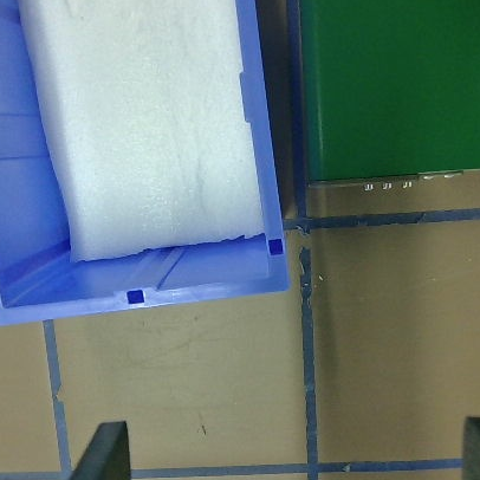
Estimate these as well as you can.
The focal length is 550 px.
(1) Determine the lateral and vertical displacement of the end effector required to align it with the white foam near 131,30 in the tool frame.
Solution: Left 0.107 metres, up 0.188 metres.
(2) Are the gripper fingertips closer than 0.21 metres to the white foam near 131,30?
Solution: No.
